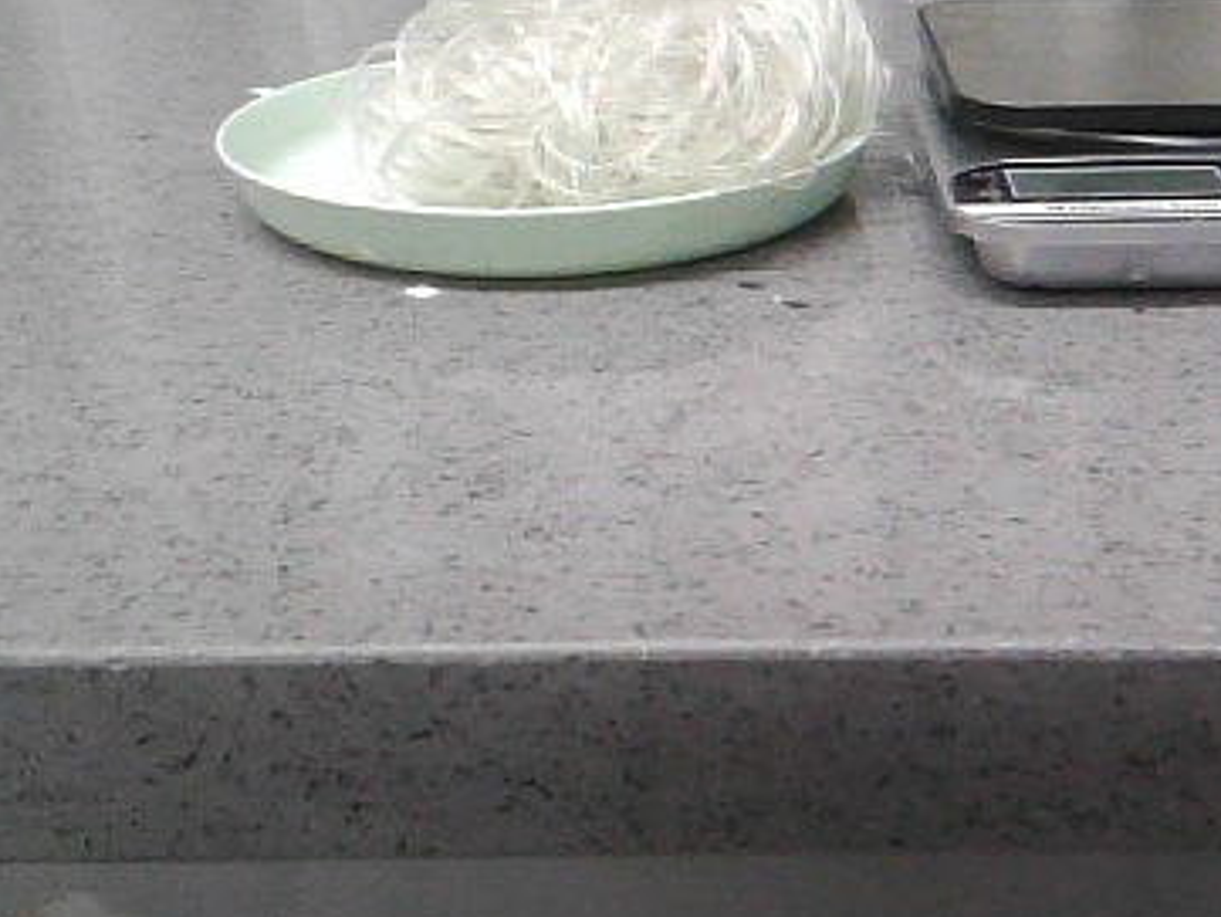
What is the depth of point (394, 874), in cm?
29.6
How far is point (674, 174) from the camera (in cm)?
40.1
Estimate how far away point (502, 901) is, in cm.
29.9
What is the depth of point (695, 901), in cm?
30.0
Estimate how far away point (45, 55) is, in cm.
95.8
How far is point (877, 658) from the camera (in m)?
0.26
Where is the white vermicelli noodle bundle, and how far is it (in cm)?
(657, 32), 41.3 cm
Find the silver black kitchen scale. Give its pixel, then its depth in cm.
(1073, 143), 44.4 cm
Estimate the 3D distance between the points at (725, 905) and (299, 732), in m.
0.08
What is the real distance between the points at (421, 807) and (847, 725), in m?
0.07
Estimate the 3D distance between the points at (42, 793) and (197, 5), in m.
0.71
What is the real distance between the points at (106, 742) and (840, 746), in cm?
11.7
